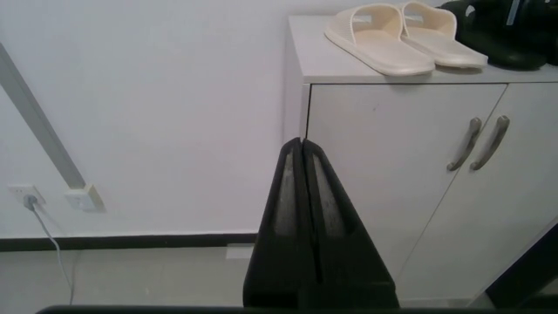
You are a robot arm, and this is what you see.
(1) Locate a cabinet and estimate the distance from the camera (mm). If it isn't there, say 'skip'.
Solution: (383, 166), 368 mm
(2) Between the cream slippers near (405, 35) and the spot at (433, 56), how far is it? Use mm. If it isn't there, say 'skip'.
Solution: Around 60 mm
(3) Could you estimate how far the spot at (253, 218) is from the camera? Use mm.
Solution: Around 802 mm
